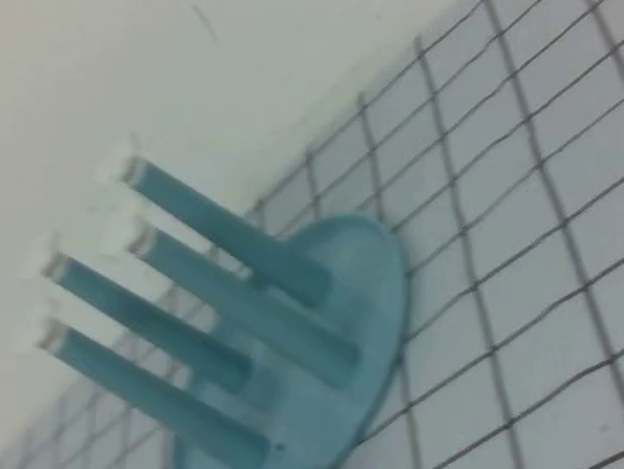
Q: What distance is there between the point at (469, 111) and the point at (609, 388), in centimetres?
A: 19.4
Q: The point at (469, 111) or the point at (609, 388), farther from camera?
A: point at (469, 111)
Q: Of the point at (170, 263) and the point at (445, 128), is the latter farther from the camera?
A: Yes.
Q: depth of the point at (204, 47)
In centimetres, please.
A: 59.6
